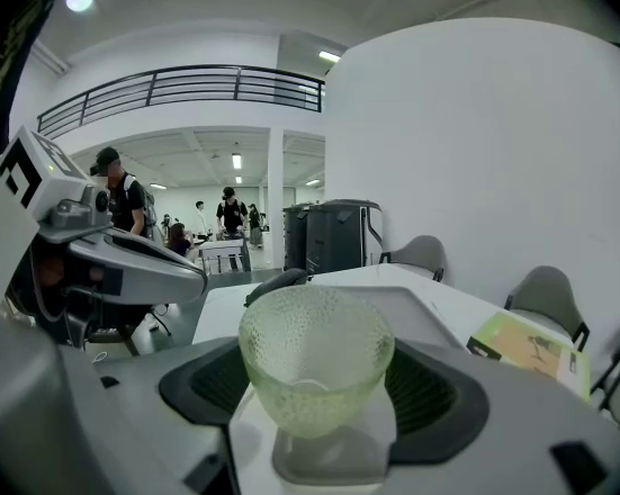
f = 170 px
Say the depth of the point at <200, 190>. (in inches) about 191.5 in
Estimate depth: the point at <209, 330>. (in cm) about 28.4 cm
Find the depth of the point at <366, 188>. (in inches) about 76.8 in
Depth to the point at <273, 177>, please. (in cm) about 265.6 cm
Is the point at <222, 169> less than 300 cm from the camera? no
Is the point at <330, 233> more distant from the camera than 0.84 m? yes
